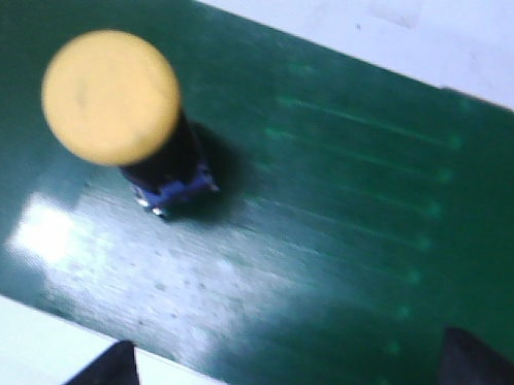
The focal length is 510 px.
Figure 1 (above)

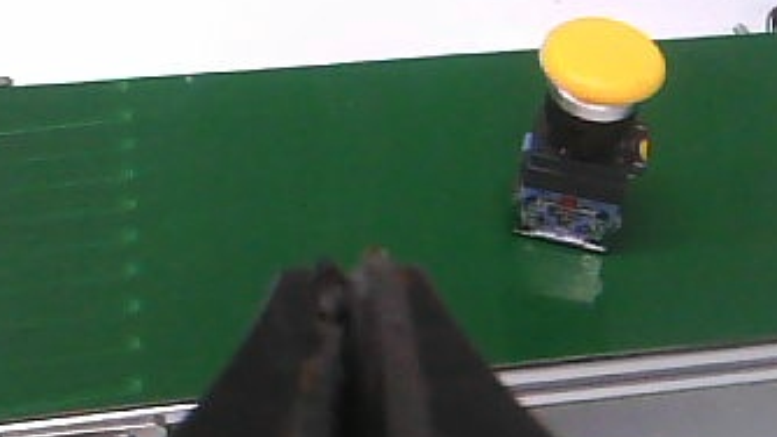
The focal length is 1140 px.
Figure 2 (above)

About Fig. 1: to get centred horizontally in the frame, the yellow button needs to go right.
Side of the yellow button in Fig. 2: right.
